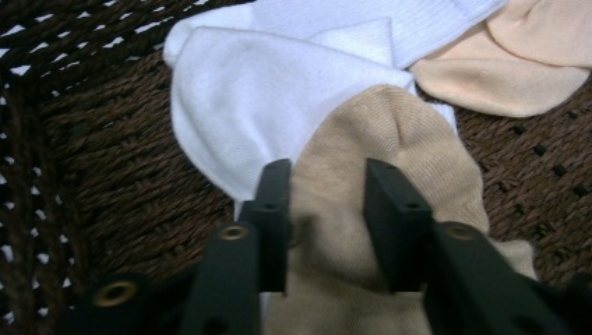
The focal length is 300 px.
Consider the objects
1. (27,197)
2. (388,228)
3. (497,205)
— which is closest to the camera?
(388,228)

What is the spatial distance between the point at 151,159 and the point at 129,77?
0.047m

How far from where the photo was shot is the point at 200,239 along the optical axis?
0.127m

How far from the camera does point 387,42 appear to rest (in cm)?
12.6

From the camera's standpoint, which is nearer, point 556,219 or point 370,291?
point 370,291

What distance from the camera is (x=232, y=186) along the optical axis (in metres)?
0.114

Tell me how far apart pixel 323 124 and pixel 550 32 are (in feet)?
0.417

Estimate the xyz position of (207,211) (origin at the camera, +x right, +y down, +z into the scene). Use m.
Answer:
(-0.038, 0.019, 0.130)

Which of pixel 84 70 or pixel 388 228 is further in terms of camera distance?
pixel 84 70

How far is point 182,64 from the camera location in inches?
4.70

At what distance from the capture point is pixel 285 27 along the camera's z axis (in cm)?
14.6

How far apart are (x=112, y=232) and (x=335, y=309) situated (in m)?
0.100

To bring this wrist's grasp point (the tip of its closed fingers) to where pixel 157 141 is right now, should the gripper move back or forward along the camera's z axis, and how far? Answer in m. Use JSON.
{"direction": "forward", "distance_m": 0.028}

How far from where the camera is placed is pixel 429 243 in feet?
0.233

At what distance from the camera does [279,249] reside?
0.075 metres

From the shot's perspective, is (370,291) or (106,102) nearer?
(370,291)

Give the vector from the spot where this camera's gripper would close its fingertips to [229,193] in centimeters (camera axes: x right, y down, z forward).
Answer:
(-3.5, 0.3, 0.3)

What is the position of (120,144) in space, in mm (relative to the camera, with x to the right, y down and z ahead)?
(-82, -11, 141)

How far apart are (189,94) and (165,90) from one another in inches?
1.58

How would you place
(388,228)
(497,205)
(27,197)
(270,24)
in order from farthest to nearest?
(270,24) > (497,205) > (27,197) > (388,228)

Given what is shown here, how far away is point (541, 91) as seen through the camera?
134mm

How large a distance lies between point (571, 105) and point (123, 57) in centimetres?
21.5

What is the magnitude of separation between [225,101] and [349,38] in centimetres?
5.8

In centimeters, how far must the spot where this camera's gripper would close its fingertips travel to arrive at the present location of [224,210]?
4.6

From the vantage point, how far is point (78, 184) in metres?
0.135

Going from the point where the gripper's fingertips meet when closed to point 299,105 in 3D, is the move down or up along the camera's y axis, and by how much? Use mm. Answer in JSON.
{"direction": "up", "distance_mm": 29}

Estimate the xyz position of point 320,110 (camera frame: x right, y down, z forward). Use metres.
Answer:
(0.008, -0.018, 0.097)
